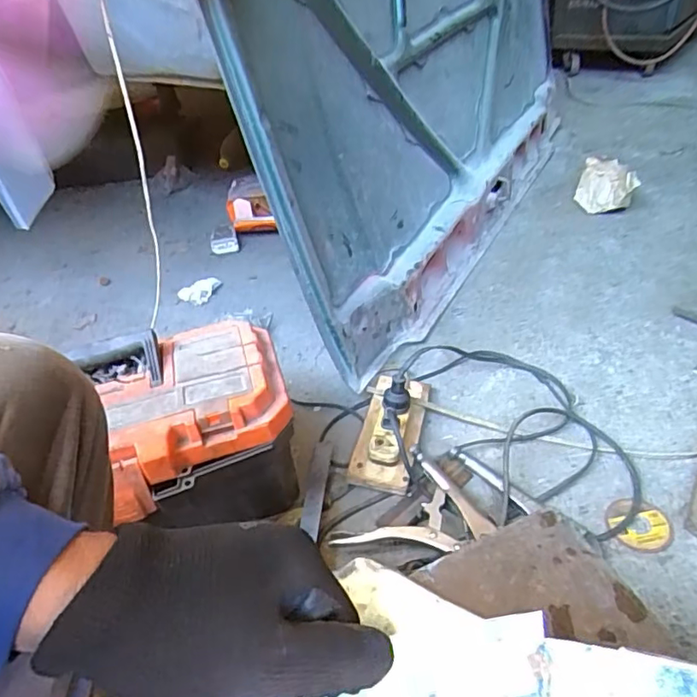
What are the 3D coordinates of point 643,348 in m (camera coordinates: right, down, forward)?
(0.469, -0.001, 0.887)

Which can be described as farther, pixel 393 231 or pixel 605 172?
pixel 605 172

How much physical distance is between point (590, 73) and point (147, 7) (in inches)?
70.19

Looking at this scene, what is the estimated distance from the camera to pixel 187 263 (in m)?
1.306

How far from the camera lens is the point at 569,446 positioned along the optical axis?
29.60 inches

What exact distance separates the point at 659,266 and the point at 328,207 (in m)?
0.674

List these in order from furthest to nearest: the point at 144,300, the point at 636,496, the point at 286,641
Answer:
1. the point at 144,300
2. the point at 636,496
3. the point at 286,641

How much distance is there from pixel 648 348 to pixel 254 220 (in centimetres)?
85.9

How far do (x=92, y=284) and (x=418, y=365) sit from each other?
802 millimetres

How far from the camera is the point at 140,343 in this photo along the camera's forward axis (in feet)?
2.178

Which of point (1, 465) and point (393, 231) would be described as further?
point (393, 231)

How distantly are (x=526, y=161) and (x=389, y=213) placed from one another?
645 millimetres

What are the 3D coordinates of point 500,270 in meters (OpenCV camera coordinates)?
(0.304, -0.157, 1.118)

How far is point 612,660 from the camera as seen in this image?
0.848ft

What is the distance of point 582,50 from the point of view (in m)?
1.986

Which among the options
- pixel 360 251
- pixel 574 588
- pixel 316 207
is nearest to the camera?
pixel 574 588

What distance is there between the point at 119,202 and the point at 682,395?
148.1 centimetres

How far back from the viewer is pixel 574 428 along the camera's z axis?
2.512 feet

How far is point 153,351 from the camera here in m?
0.671

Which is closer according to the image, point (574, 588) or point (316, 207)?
point (574, 588)

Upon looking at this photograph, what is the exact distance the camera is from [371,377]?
882mm

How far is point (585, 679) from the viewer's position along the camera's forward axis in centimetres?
25.8

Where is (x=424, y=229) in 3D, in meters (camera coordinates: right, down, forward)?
(0.136, -0.215, 1.006)
